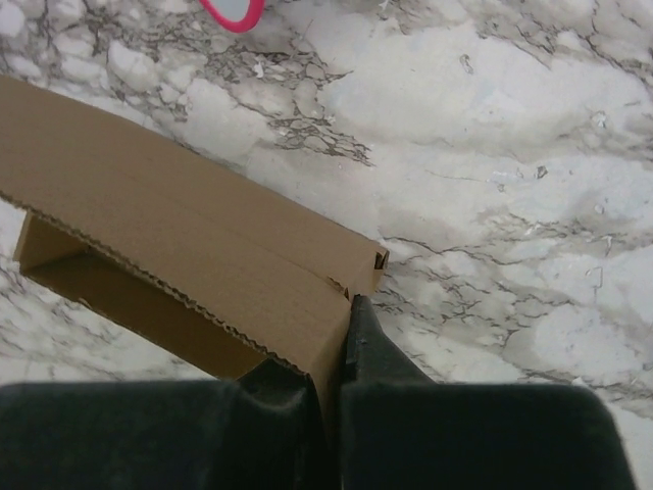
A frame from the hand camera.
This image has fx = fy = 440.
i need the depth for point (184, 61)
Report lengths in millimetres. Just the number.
289
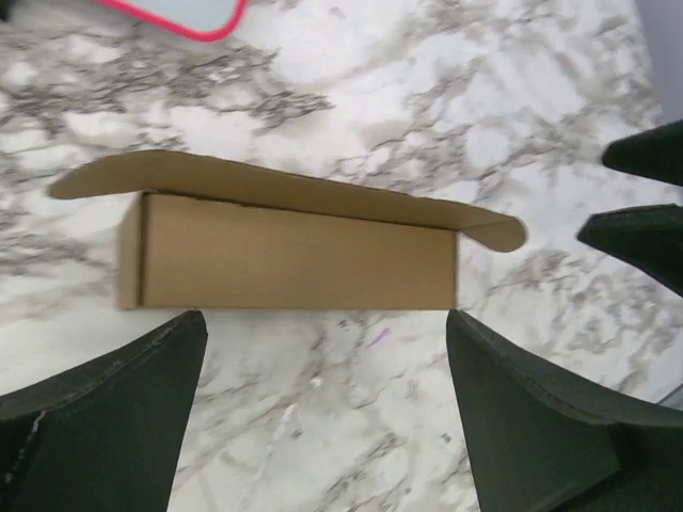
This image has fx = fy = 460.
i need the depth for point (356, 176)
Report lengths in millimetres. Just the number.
368
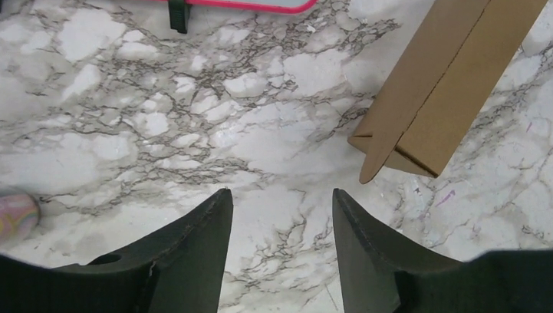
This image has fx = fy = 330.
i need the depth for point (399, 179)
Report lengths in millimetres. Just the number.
333
